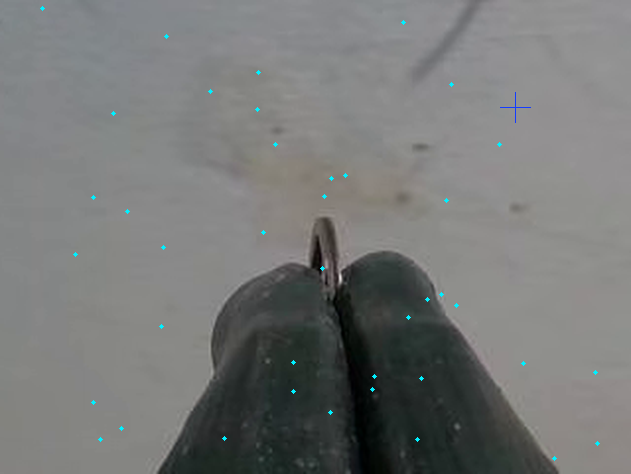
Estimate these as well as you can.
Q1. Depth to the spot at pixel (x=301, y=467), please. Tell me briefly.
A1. Maybe 60 millimetres.

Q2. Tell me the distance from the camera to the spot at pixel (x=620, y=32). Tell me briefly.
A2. The depth is 370 millimetres.

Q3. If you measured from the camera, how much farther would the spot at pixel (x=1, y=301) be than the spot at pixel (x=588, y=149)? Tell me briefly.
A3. Approximately 58 millimetres.

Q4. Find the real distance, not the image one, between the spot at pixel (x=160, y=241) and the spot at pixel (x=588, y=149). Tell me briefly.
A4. Roughly 223 millimetres.

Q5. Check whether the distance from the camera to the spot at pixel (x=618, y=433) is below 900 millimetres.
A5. yes

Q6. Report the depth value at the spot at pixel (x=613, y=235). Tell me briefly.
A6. 396 millimetres, roughly.

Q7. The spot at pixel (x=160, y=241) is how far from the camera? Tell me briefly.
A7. The depth is 424 millimetres.

